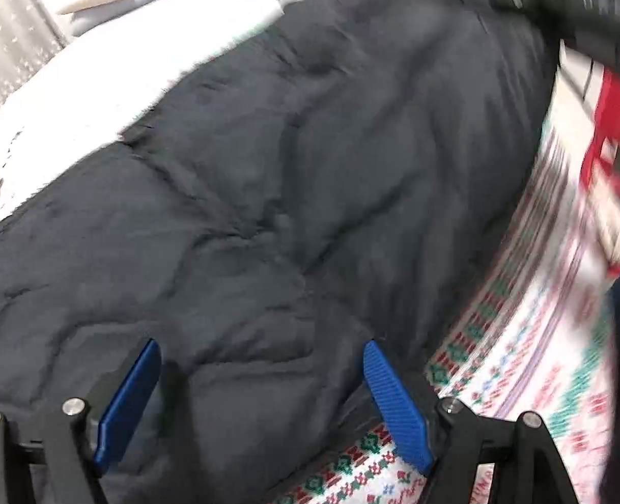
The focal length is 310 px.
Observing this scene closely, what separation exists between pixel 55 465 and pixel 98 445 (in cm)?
1.5

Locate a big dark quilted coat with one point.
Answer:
(273, 170)

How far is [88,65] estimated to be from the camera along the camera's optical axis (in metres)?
0.688

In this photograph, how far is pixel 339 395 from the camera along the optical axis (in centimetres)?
10.2

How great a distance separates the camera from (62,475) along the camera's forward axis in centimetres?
3.8

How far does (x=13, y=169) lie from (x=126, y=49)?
493mm

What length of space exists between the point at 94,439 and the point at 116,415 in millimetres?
12

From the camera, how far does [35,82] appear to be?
0.811m

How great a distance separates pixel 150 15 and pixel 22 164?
91.3 centimetres

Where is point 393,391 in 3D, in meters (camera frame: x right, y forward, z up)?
(0.027, 0.088, -0.042)

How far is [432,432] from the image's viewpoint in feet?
0.219

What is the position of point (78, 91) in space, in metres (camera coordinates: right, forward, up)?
(-0.578, 0.577, 0.437)

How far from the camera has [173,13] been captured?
2.673 feet

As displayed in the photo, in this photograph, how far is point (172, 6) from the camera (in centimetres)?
90.7

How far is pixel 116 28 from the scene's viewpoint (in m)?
0.921
